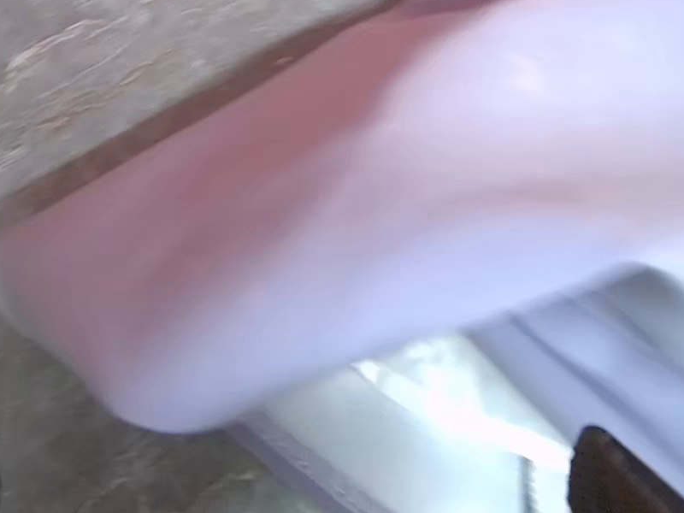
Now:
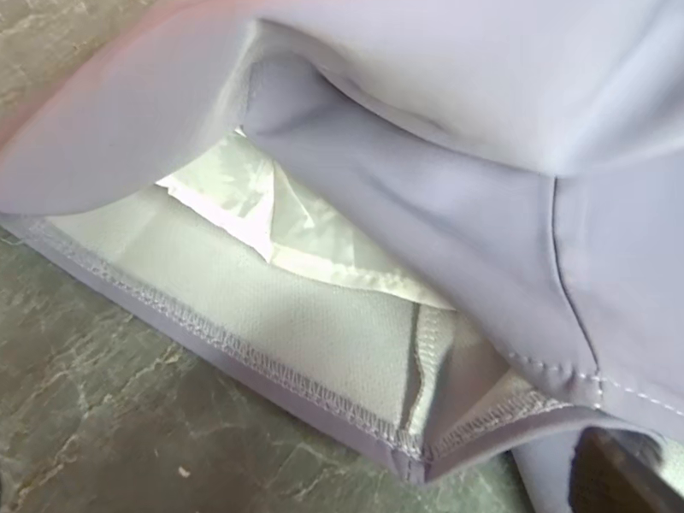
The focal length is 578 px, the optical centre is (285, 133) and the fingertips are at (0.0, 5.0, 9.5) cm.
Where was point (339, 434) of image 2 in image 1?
out of view
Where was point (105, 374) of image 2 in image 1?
[170, 485]
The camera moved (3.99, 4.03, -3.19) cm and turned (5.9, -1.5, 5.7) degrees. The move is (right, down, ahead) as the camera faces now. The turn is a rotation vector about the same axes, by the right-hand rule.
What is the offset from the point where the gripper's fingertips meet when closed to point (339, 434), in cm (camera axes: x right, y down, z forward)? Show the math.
Same point in image 1: out of view, so can't triangulate
Estimated depth ≈ 16.8 cm
Right of the camera ≈ 1.6 cm
Down from the camera ≈ 8.2 cm
From the fingertips = (right, down, depth) − fingertips = (1.6, 8.2, 16.8) − (0.0, 5.0, 9.5) = (1.6, 3.2, 7.3) cm
Is that point where the fingertips would close? no
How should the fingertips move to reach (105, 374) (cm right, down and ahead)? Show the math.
Same point in image 1: (170, 485)
Lens distortion: small
Corrected for the turn = (170, 485) rotated by (-5.9, 1.5, -5.7) degrees = (219, 580)
Shift in y = 580 − 374 = 206 px
Pixels from centre = 580 − 133 = 447 px
Depth = (focal length × move down − pixels from centre × move ahead) / shift = (578 × 4.03 − 447 × (-3.19)) / 206 = (2329.34 − (-1425.93)) / 206 = 3755.27 / 206 = 18.2 cm
Right of the camera ≈ -5.7 cm
Down from the camera ≈ 7.1 cm
From the fingertips = (right, down, depth) − fingertips = (-5.7, 7.1, 18.2) − (0.0, 5.0, 9.5) = (-5.7, 2.1, 8.7) cm
Is that point where the fingertips would close? no
